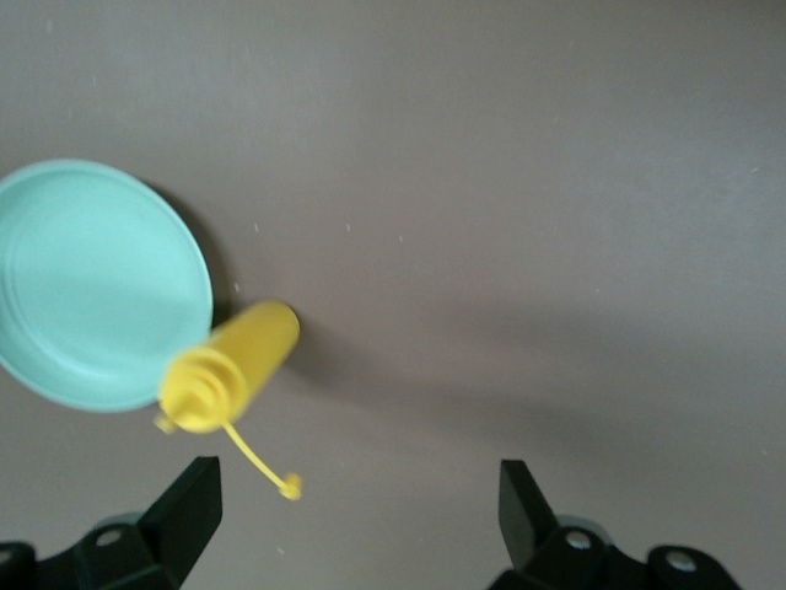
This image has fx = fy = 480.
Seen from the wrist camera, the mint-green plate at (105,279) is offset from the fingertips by 22.8 centimeters to the left.
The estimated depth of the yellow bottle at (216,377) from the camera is 25.3 centimeters.
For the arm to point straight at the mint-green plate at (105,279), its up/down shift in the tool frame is 4.7 centimeters up.
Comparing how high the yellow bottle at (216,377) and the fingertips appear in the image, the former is higher.
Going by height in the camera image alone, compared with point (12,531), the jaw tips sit higher.
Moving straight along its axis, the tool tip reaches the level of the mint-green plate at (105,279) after 23.7 centimeters.
